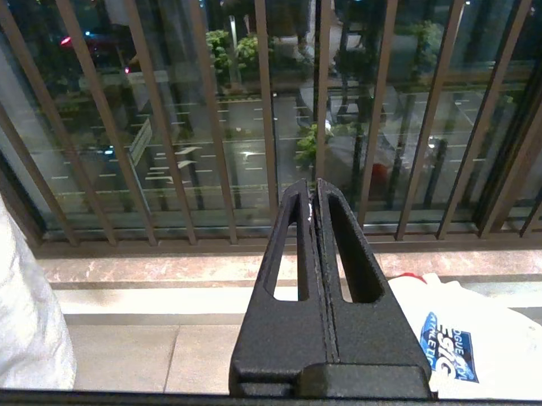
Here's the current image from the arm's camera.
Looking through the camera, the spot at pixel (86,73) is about 82.8 centimeters away.
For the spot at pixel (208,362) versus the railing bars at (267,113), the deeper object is the spot at pixel (208,362).
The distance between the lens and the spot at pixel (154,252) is 118.4 centimeters.
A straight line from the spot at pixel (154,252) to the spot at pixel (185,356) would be 37.4 centimeters long.
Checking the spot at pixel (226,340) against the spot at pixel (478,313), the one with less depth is the spot at pixel (478,313).
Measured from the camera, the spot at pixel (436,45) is 77.5 centimeters away.
